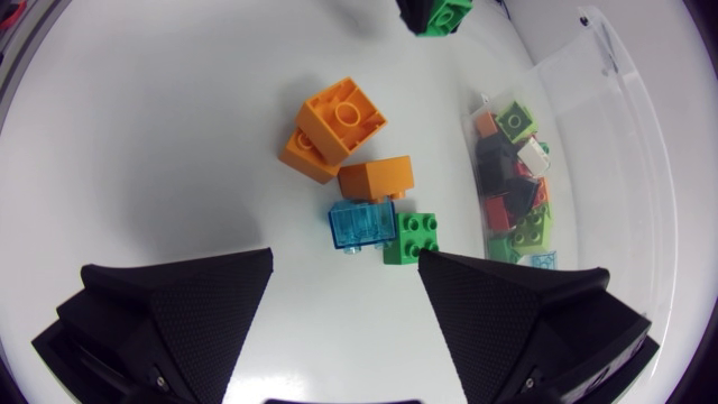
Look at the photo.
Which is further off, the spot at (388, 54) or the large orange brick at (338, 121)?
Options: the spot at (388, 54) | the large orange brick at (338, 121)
the spot at (388, 54)
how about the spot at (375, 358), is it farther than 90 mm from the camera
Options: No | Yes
Yes
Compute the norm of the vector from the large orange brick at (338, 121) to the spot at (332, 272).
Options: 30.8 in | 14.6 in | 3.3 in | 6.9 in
3.3 in
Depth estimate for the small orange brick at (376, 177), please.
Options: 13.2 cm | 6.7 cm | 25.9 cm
13.2 cm
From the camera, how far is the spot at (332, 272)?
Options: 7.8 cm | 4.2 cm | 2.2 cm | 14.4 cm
14.4 cm
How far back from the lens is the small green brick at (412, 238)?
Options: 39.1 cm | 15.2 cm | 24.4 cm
15.2 cm
